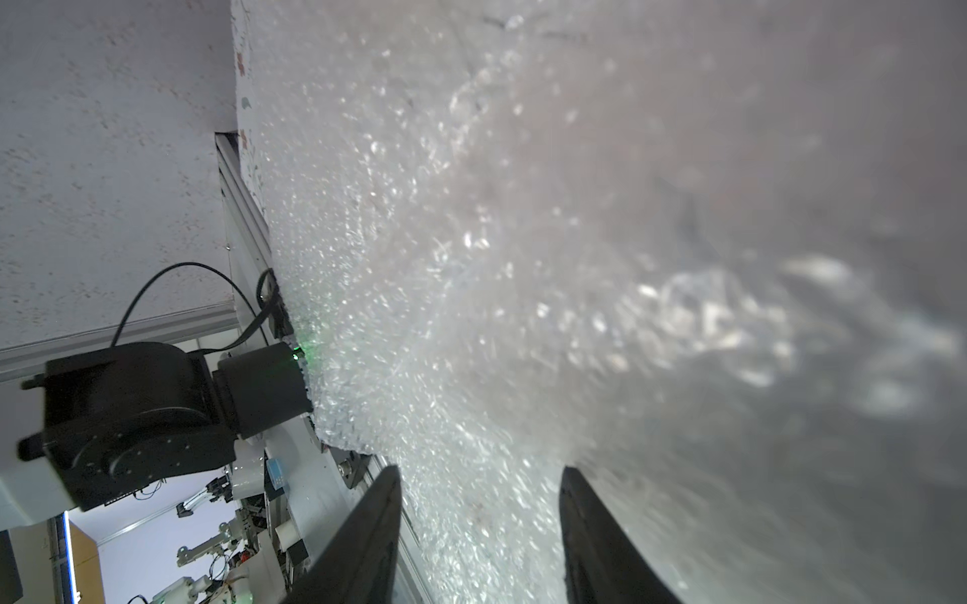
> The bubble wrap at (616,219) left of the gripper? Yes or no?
no
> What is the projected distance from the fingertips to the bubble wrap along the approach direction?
about 0.9 inches
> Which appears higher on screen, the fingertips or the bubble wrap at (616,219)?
the bubble wrap at (616,219)
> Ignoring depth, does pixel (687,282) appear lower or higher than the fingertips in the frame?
higher
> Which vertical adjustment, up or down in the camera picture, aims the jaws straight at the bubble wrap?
up
